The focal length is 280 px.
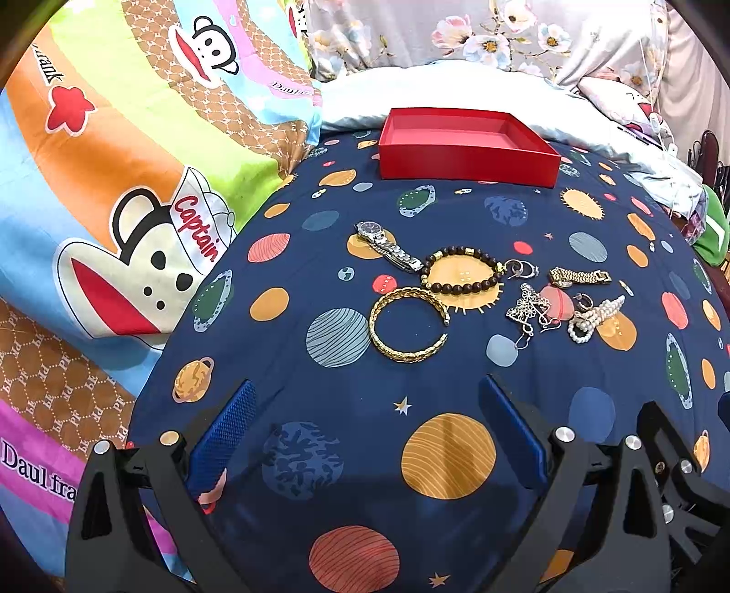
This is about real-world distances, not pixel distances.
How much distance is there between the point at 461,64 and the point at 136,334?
1.389 meters

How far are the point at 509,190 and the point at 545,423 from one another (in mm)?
311

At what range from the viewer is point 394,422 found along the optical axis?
0.507ft

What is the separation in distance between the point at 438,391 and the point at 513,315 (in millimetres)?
82

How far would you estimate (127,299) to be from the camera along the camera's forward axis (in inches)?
7.42

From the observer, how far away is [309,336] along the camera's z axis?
20.1cm

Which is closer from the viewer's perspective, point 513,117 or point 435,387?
point 435,387

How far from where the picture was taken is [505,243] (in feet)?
0.790

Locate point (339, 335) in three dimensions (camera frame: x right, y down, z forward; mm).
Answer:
(-19, 28, 199)

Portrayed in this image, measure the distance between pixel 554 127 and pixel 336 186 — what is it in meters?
0.491

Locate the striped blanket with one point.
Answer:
(137, 137)

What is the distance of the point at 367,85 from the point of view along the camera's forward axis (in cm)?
75.1

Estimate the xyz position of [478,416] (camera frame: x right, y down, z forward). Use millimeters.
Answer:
(68, 72, 148)

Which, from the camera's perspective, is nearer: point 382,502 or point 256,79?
point 382,502

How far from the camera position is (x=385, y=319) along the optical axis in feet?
0.670

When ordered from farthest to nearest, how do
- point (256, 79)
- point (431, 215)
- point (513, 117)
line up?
1. point (256, 79)
2. point (513, 117)
3. point (431, 215)

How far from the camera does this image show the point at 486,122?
0.436m

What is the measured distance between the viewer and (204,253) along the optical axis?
0.283 metres
